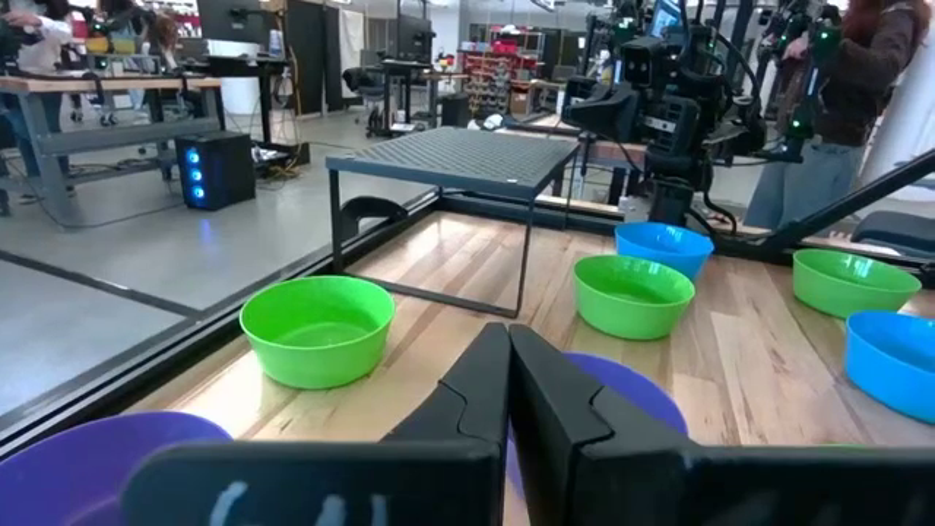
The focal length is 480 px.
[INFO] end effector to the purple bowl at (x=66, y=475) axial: 3.5 inches.
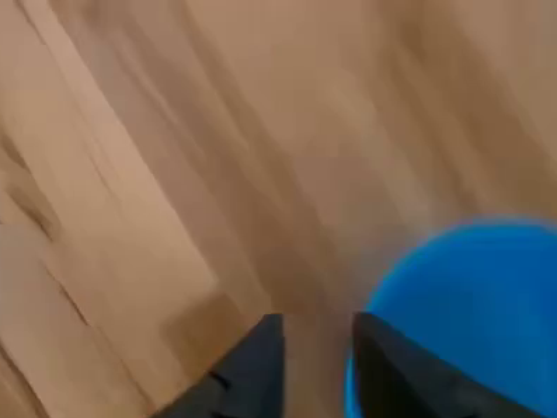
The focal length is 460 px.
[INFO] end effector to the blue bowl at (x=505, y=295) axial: 2.7 inches.
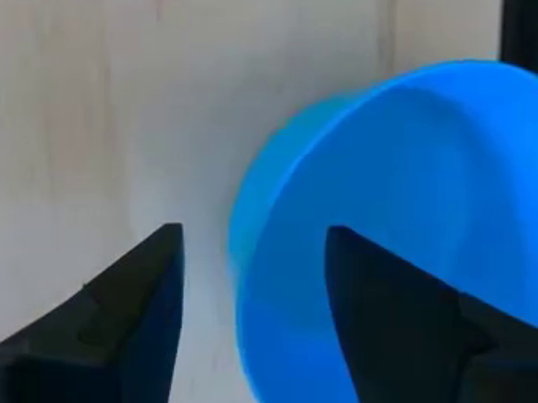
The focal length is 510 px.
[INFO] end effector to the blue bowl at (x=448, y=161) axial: 2.1 inches.
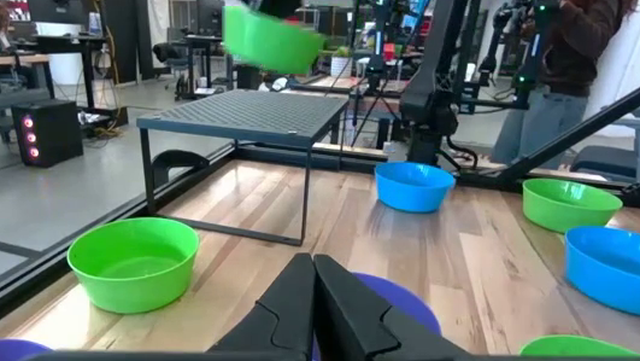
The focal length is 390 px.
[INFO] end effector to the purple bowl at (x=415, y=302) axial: 6.6 inches.
